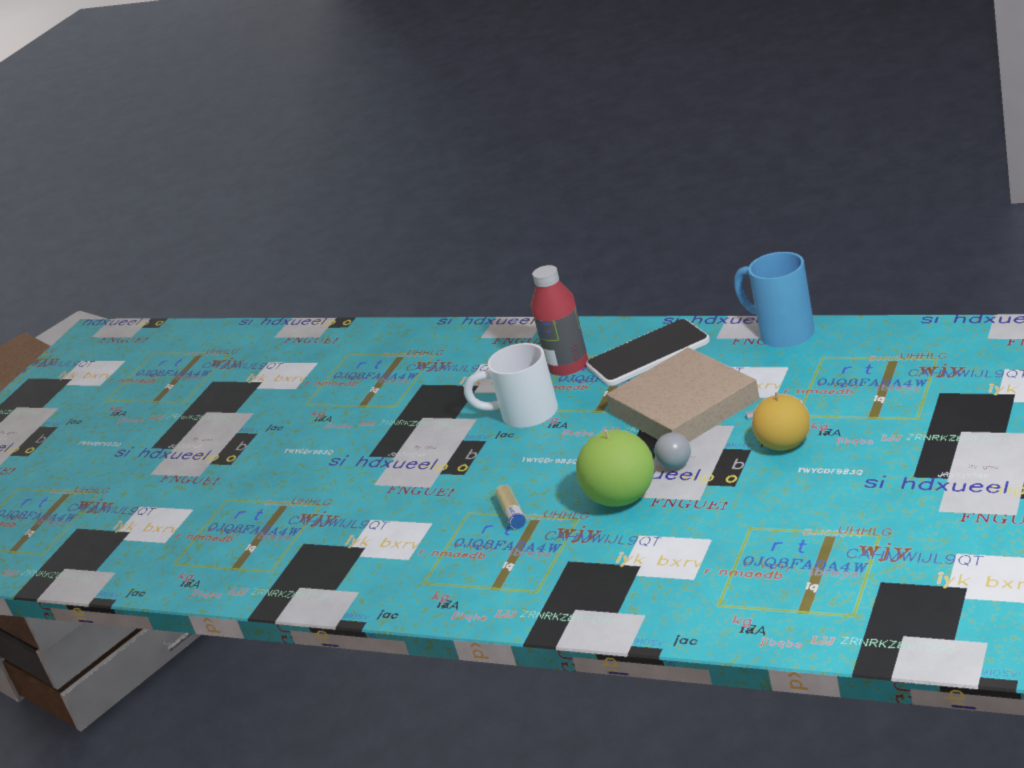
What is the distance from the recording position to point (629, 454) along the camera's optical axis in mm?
1714

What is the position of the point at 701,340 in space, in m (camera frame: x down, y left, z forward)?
(-0.053, -0.232, 1.995)

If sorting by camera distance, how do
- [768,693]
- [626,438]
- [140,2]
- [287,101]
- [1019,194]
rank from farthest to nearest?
1. [140,2]
2. [287,101]
3. [1019,194]
4. [768,693]
5. [626,438]

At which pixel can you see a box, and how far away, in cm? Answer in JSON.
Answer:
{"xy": [683, 396], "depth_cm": 185.9}

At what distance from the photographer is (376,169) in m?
5.10

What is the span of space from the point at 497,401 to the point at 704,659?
0.53m

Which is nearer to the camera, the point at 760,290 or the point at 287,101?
the point at 760,290

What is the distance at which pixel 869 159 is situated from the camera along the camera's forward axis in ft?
14.28

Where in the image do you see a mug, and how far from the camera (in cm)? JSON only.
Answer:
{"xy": [517, 385], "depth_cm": 190.5}

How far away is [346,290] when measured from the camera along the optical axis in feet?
14.48

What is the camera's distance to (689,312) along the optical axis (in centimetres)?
387.8

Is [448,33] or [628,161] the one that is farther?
[448,33]

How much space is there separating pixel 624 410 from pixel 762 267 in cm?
25.5

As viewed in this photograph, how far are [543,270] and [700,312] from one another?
193.6cm

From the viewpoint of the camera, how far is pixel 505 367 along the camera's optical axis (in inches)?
77.22

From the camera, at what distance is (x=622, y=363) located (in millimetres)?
1992

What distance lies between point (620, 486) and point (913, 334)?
1.447ft

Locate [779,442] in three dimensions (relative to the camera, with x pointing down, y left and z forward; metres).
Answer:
(0.063, -0.287, 1.746)

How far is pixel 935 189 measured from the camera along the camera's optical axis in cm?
412.0
